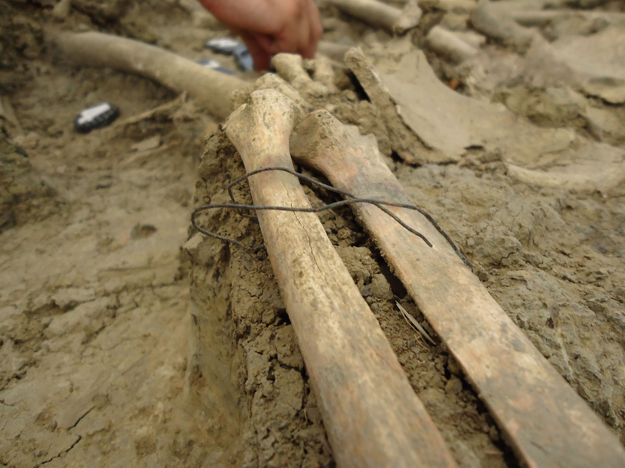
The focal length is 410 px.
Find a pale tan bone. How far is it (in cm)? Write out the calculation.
Position in the image: (150, 67)
Edges: (48, 33), (245, 85)
Span in pixels = √((245 − 48)² + (85 − 33)²) = 204 px
Physical span ≈ 12.8 cm
Distance from the camera = focal length × physical span ÷ span in pixels = 410 × 12.8 ÷ 204 = 25.7 cm
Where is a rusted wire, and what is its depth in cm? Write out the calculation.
Position in the image: (319, 209)
Edges: (194, 209), (449, 236)
Span in pixels = √((449 − 194)² + (236 − 209)²) = 256 px
Physical span ≈ 7.6 cm
Distance from the camera = focal length × physical span ÷ span in pixels = 410 × 7.6 ÷ 256 = 12.2 cm
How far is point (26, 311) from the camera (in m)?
0.169
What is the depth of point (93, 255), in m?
0.196
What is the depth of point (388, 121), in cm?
17.5
